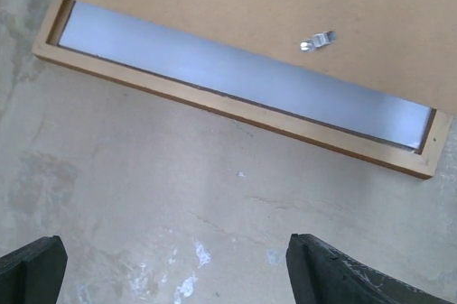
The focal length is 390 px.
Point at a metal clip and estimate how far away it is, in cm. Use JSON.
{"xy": [325, 38], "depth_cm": 24.3}
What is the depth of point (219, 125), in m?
0.396
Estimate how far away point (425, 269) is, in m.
0.335
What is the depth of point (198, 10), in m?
0.265
